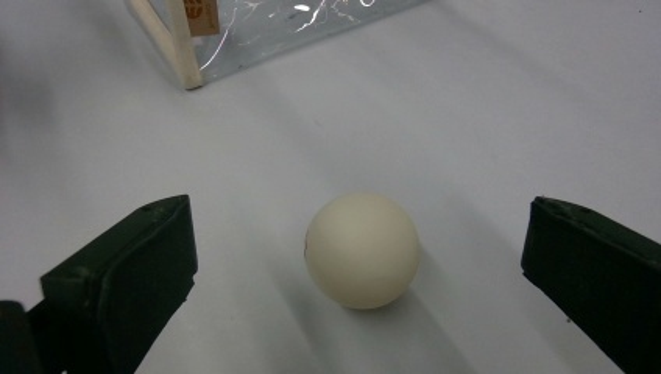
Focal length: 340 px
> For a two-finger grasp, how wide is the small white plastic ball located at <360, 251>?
approx. 3.8 cm
